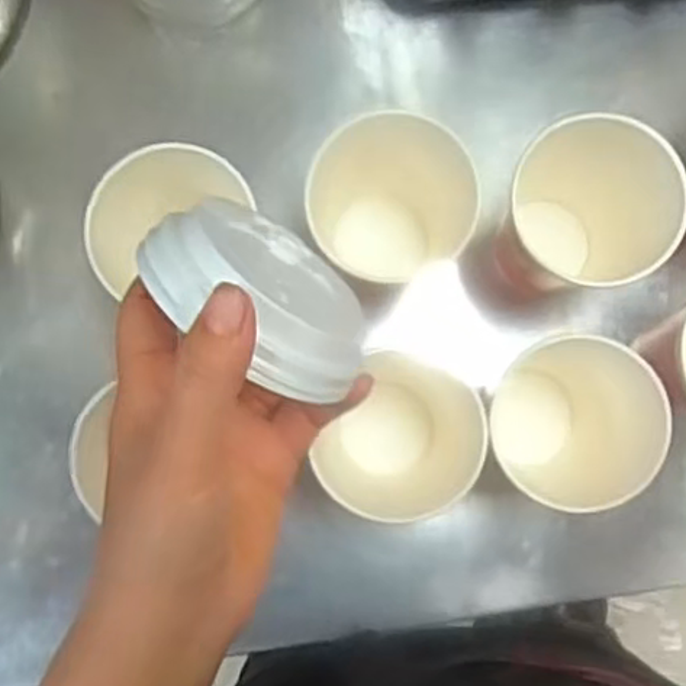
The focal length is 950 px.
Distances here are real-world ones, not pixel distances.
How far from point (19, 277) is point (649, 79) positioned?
0.42 m

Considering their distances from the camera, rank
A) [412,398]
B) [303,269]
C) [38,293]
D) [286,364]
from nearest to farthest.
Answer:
[286,364] < [303,269] < [412,398] < [38,293]

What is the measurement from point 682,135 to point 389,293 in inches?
8.12

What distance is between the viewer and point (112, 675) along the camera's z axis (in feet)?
0.95

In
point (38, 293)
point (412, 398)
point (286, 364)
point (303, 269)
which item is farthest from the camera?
point (38, 293)

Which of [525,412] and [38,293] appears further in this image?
[38,293]

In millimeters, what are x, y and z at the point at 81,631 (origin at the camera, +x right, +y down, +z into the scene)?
(-84, 93, 299)

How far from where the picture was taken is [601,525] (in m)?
0.58

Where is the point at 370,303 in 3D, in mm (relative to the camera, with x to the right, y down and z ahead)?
(17, -24, 598)

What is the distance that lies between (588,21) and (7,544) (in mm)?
477

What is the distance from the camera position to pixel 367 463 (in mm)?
559

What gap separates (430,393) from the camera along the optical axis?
562 mm

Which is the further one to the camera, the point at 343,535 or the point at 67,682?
the point at 343,535

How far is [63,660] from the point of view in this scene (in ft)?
0.98

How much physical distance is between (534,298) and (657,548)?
172 millimetres

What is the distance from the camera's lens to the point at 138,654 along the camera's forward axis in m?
0.29

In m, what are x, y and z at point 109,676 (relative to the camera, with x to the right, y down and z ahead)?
(-0.073, 0.104, 0.289)

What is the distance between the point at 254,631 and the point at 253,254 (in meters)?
0.33

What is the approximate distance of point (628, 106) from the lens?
0.61 metres

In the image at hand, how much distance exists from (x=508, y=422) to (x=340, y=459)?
10.3 centimetres

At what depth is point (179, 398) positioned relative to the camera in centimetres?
27.9

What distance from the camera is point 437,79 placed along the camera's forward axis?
59.3 centimetres

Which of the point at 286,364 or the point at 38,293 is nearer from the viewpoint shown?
the point at 286,364
